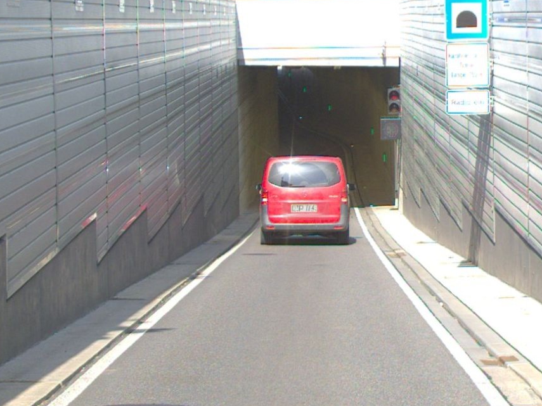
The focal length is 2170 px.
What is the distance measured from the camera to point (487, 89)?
97.1 feet

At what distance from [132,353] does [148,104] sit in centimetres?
1008

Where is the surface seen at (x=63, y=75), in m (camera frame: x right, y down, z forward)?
(-1.84, -1.13, 19.30)

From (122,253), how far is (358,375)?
834cm

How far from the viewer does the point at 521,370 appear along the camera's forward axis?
16.6 metres

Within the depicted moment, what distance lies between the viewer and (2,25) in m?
15.8

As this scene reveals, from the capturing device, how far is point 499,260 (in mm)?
32872

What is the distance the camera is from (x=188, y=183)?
115ft

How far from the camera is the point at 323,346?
1886 centimetres

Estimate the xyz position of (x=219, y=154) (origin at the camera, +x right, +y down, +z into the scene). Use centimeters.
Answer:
(-104, -98, 4433)

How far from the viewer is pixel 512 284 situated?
90.5 feet

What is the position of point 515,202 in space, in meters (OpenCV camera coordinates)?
(3.35, -0.01, 29.67)

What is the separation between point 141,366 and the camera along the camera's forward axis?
1696 centimetres

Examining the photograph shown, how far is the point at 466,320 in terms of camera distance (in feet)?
71.9

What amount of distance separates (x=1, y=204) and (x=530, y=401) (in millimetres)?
4056

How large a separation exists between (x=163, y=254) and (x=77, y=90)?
10105 mm

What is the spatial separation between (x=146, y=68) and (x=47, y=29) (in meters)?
9.91
